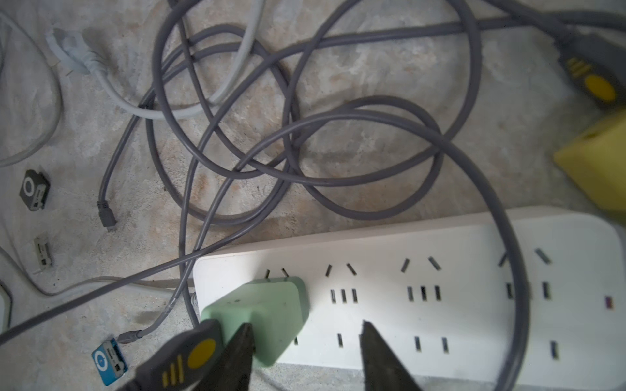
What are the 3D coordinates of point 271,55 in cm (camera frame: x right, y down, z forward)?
(-2.3, -10.2, 15.7)

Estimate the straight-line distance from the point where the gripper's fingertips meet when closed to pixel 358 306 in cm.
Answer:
4.4

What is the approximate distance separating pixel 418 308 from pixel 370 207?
0.061 m

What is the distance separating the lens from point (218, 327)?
0.097 meters

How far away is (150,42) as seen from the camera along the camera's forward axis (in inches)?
8.09

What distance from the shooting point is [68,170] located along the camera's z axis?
0.860 feet

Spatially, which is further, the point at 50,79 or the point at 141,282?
the point at 50,79

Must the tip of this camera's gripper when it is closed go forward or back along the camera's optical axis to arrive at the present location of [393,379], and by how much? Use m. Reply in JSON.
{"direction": "back", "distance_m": 0.031}

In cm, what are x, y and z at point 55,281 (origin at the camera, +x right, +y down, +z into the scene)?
(-32.7, 9.0, 28.9)

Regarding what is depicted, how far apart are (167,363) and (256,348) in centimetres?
3.3

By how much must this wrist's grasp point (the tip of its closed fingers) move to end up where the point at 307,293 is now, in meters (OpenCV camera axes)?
(0.002, -0.001, 0.041)

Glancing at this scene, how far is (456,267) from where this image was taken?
10.8 cm

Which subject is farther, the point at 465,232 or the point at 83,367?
the point at 83,367

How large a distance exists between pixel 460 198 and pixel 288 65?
143 millimetres

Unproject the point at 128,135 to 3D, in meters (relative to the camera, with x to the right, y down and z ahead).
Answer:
(-0.175, -0.067, 0.219)

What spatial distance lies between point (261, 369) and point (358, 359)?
4.03 inches

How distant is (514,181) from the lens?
12.1 cm

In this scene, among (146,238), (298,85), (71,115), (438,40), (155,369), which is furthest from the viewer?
(71,115)

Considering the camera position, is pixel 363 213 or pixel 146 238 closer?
pixel 363 213

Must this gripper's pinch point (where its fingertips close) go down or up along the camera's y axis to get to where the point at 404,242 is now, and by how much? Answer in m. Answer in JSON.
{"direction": "up", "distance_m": 0.033}

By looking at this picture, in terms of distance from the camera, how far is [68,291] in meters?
0.278

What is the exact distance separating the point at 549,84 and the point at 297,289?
0.169m

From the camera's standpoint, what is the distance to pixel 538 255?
0.319 feet

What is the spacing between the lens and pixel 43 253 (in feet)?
0.935

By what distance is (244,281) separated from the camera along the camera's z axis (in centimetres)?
15.1

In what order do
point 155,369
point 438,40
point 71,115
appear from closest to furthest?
point 155,369
point 438,40
point 71,115

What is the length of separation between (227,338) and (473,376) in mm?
122
